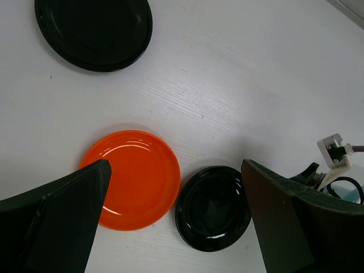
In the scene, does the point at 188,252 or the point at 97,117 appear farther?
the point at 188,252

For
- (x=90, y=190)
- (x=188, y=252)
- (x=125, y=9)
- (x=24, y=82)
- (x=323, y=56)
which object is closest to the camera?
(x=90, y=190)

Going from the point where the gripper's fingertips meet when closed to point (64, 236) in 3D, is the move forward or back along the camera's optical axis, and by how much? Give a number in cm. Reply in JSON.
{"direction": "back", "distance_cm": 5.6}

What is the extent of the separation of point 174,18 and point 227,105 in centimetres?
16.9

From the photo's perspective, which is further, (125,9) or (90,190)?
(125,9)

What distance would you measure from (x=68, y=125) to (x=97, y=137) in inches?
1.66

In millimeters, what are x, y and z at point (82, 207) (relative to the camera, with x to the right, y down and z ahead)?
(-51, 34, 111)

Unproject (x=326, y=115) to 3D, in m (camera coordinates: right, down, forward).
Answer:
(0.312, -0.052, 0.481)

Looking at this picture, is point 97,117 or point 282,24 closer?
point 97,117

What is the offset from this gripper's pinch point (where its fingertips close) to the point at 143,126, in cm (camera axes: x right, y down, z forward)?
(-5.7, -3.7, 20.0)

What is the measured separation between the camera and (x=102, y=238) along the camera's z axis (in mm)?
336

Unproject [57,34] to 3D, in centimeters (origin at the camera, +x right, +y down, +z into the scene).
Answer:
(-16.7, -14.0, 29.2)

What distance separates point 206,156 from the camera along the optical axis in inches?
15.26

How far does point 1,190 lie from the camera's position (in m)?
0.291

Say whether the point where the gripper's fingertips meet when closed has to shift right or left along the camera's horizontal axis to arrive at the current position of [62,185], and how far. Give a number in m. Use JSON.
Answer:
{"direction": "left", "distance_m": 0.048}

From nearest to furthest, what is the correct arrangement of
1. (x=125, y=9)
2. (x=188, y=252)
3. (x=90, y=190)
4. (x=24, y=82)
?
(x=90, y=190)
(x=24, y=82)
(x=125, y=9)
(x=188, y=252)

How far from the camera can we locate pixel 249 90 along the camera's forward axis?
41.2cm

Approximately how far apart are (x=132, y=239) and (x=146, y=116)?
19.6 centimetres

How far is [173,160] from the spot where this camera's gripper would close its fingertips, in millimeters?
208

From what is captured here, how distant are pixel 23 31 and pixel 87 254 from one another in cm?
31.2

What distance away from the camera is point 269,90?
0.426 metres

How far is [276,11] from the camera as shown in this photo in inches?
16.71

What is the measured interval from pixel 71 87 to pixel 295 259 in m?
0.327

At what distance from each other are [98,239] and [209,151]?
0.737 ft

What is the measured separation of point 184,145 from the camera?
374 millimetres

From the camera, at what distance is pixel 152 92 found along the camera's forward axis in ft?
1.152

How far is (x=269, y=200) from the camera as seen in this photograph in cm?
10.5
